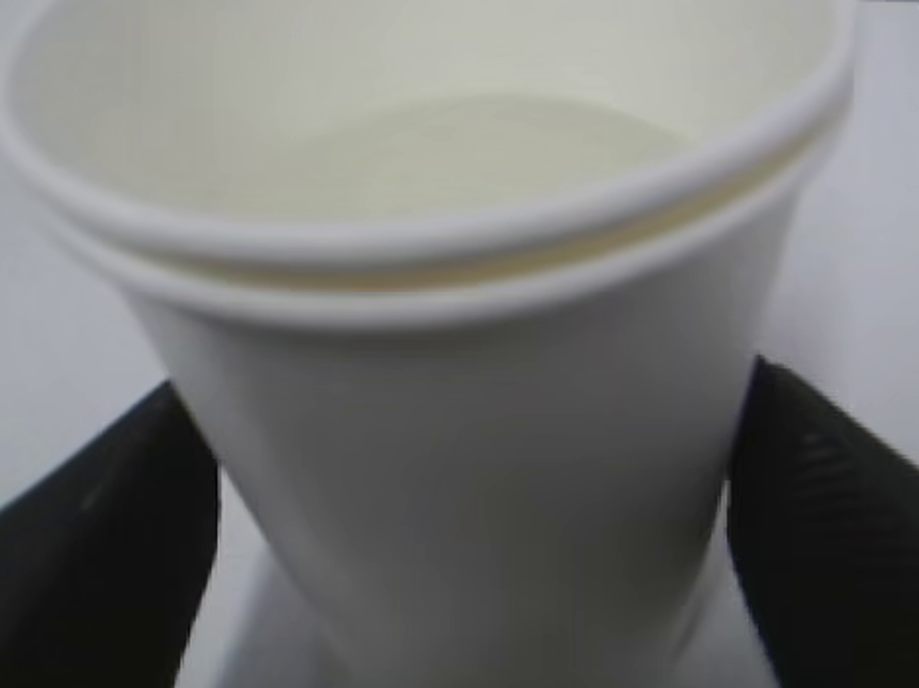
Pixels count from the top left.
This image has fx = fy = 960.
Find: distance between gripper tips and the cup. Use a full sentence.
The gap from the gripper tips to the cup is around 1.4 inches.
